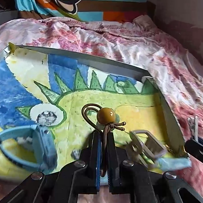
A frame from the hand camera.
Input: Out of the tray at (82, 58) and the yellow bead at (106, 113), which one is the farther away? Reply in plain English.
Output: As for the tray at (82, 58) and the yellow bead at (106, 113), the farther away is the tray.
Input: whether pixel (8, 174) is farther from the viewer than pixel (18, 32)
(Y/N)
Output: N
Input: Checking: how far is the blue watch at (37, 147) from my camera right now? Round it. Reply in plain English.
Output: The blue watch at (37, 147) lies at roughly 13 centimeters from the camera.
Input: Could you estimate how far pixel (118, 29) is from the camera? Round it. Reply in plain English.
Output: The scene depth at pixel (118, 29) is 116 centimeters.
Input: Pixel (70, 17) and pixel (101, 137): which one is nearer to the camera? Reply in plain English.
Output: Of the two, pixel (70, 17) and pixel (101, 137), the one nearest the camera is pixel (101, 137).
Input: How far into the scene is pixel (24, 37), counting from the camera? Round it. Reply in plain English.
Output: Along the camera's viewing axis, pixel (24, 37) is 34 centimeters out.
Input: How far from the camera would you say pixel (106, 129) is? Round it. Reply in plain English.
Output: Seen from the camera, pixel (106, 129) lies at a depth of 12 centimeters.
